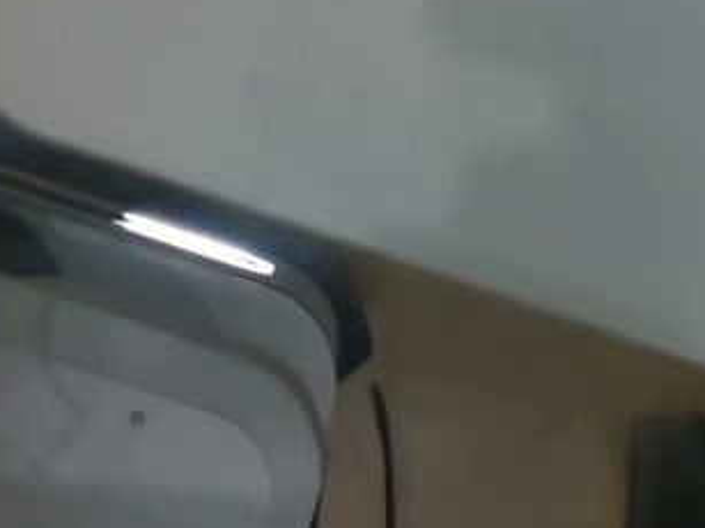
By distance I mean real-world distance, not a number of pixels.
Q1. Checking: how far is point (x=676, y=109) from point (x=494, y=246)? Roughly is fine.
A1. 3 in.

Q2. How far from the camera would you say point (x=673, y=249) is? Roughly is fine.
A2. 17 in.

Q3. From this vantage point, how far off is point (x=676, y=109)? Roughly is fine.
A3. 17 in.

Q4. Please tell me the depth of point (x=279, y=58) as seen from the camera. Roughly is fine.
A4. 17 in.

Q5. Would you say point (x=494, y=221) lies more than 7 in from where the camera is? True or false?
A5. True.

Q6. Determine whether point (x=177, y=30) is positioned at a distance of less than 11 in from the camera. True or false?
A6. False.

